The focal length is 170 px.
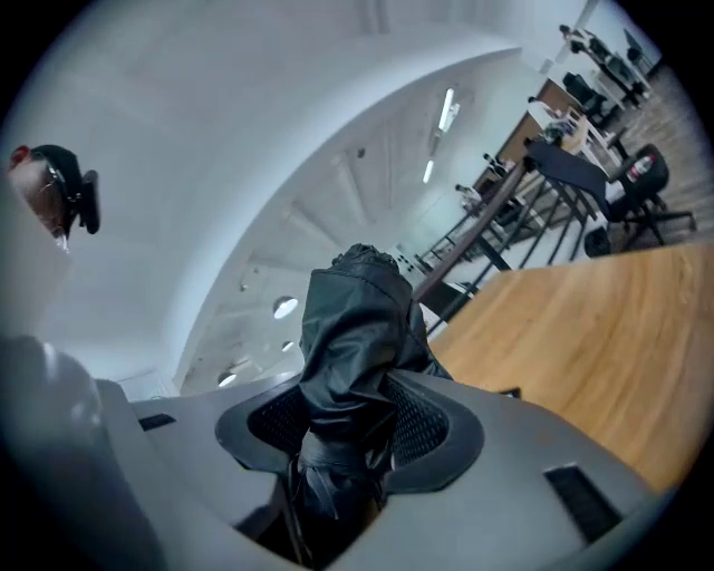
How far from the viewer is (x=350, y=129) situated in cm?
106.0

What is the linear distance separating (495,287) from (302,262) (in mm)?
5015

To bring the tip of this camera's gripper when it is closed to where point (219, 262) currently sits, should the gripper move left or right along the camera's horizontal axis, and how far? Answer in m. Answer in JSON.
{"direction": "left", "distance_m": 1.139}

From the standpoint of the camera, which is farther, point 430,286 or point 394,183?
point 394,183

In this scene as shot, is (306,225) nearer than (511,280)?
No

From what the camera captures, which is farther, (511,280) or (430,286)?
(430,286)

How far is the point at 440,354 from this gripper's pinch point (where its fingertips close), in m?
0.699

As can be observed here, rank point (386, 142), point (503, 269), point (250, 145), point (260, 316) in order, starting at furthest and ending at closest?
point (260, 316), point (386, 142), point (250, 145), point (503, 269)

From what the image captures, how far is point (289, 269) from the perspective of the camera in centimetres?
475.9

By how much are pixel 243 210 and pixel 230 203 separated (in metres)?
0.220

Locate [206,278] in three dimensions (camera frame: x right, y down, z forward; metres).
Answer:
(-1.329, -0.067, 1.213)

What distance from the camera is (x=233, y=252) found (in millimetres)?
1173

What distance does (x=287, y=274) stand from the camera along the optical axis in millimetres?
4835

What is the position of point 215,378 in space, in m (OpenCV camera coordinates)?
(-4.271, 2.824, 3.859)

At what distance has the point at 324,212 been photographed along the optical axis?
402.0 cm

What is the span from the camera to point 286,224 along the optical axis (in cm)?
340.5

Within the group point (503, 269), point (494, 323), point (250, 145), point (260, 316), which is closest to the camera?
point (494, 323)

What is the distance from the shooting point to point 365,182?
4.081m

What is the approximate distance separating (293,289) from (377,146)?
4896 mm

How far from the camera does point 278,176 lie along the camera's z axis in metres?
1.075

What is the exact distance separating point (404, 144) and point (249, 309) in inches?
244.53

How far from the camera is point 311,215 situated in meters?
3.790

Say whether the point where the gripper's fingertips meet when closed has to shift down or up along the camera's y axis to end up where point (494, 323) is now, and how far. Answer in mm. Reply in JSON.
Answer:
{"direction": "down", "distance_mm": 83}

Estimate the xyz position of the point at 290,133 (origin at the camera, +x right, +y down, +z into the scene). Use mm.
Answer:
(-554, -1282, 1078)

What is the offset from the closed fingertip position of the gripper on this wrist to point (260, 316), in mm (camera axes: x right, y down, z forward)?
(-3087, 928, 4871)

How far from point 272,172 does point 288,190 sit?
202 mm

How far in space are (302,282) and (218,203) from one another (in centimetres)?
472.9
